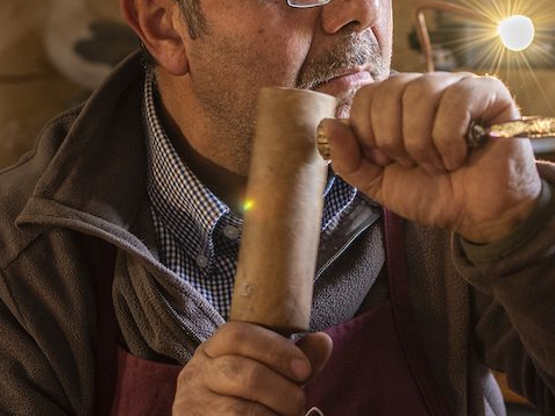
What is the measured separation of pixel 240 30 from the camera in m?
1.85

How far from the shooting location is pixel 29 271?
1755 millimetres

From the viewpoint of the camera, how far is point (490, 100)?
135 cm

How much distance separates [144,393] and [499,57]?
1.61 metres

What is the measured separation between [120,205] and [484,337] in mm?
482

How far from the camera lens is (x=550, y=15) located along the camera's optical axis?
142 inches

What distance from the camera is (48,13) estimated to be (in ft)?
13.6

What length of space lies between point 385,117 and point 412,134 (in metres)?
0.03

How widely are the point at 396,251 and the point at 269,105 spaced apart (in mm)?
557

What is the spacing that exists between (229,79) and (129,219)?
21 cm

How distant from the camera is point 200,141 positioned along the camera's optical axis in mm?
1893

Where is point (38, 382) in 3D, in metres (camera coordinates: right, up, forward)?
(-0.27, -0.20, 1.73)

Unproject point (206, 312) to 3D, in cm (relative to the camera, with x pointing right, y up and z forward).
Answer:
(-8, -12, 175)

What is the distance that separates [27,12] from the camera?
167 inches

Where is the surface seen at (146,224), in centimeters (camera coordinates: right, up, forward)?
(-16, -2, 185)

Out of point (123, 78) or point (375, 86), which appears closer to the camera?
point (375, 86)

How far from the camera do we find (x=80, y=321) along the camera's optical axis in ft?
5.78

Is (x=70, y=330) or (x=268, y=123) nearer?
(x=268, y=123)

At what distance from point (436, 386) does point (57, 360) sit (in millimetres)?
469

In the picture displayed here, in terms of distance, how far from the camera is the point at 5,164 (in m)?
4.25

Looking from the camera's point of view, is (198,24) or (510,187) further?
(198,24)
